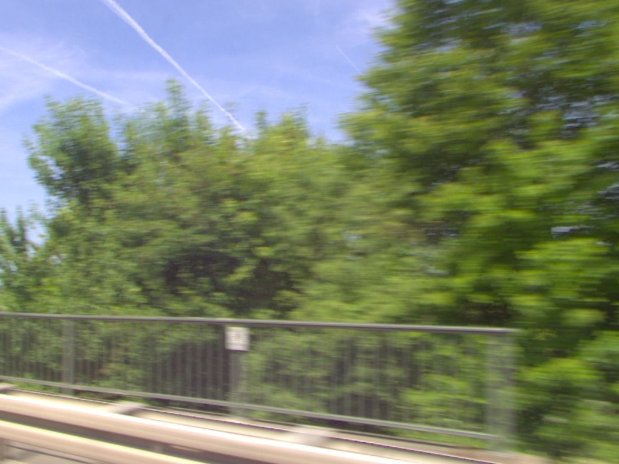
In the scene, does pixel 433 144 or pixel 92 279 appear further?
pixel 92 279

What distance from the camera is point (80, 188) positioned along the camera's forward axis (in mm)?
10249

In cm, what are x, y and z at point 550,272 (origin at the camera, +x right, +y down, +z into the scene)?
(239, 41, 627)

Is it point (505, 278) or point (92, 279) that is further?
point (92, 279)

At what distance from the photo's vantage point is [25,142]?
10.1 m

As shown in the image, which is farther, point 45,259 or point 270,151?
point 45,259

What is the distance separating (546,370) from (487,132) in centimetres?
248

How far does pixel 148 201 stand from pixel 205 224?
3.66ft

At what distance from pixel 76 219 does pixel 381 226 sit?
6987mm

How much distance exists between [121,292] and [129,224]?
1.34 metres

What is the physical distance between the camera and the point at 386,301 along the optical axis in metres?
6.96

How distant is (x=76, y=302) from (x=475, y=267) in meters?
6.60

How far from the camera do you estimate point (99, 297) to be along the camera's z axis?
9.75 meters

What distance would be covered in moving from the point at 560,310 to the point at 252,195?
4.42 metres

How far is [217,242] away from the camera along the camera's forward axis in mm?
8374

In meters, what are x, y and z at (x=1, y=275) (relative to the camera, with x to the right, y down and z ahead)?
(-6.01, 0.78, 10.52)

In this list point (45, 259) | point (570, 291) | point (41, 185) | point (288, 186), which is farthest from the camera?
point (45, 259)

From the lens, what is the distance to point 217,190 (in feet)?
27.0

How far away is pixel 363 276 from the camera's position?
7.60 metres

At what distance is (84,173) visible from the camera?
1033 cm

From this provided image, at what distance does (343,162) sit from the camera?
8697 millimetres

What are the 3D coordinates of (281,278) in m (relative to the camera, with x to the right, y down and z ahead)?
(-0.45, 0.69, 8.89)

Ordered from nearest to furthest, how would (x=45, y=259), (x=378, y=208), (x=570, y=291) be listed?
(x=570, y=291), (x=378, y=208), (x=45, y=259)
